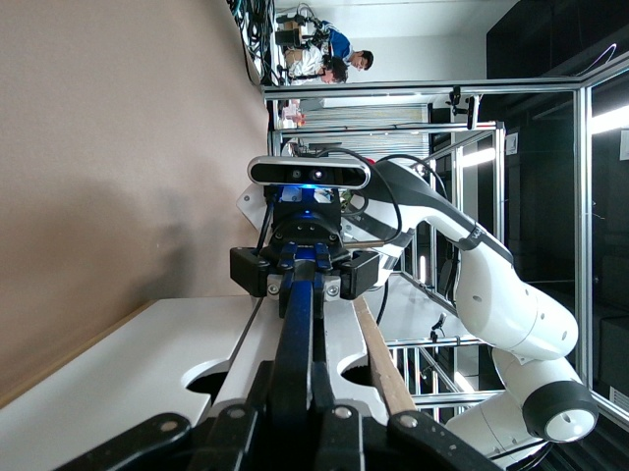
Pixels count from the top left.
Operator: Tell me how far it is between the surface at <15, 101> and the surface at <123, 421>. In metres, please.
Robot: The distance is about 0.186 m.
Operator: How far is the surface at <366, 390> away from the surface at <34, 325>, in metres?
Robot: It's about 0.196 m.
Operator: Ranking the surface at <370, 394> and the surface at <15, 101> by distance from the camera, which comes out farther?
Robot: Farther: the surface at <15, 101>
